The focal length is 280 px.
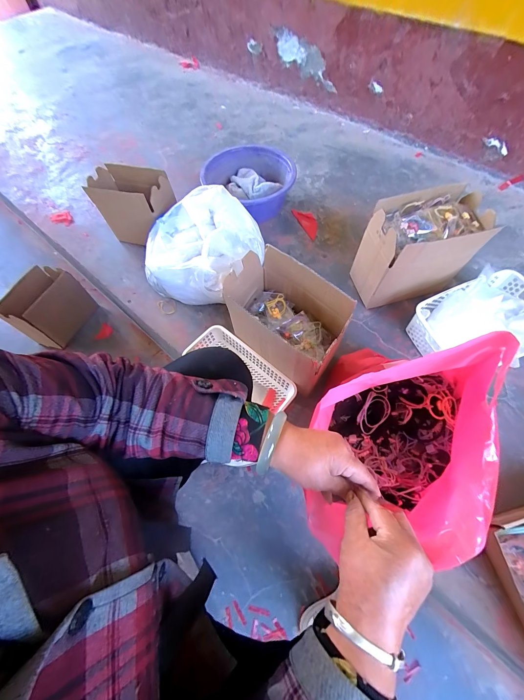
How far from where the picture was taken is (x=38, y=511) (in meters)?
0.203

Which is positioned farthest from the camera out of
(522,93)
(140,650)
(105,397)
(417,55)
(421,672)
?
(417,55)

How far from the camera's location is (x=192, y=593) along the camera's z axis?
32.7 centimetres

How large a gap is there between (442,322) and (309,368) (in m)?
0.368

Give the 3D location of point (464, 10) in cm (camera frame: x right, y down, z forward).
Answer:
(54.7, -91.9, 75.1)

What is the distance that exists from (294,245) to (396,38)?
29.12 inches

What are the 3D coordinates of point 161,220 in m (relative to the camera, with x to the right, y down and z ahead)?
(-0.269, -0.346, 0.742)

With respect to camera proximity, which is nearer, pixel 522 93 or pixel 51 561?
pixel 51 561

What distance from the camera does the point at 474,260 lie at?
2.678 feet

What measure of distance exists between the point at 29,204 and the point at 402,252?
4.391 feet

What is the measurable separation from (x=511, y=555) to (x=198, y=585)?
1.643 ft

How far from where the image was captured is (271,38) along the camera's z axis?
104.8 cm

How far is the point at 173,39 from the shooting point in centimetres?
143.6

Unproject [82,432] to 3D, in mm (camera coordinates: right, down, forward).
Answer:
(-184, 84, 284)

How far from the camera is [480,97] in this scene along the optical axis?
0.856 meters

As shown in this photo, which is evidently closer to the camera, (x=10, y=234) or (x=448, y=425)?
(x=448, y=425)

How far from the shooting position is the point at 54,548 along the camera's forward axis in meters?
0.191

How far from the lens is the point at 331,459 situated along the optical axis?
28.7cm

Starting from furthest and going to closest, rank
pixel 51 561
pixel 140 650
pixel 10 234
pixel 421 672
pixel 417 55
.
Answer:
pixel 10 234 → pixel 417 55 → pixel 421 672 → pixel 140 650 → pixel 51 561

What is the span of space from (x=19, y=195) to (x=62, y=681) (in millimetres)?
1567

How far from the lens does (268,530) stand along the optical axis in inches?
27.39

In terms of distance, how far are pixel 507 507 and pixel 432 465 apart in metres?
0.212

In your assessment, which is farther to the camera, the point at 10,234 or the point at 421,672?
the point at 10,234
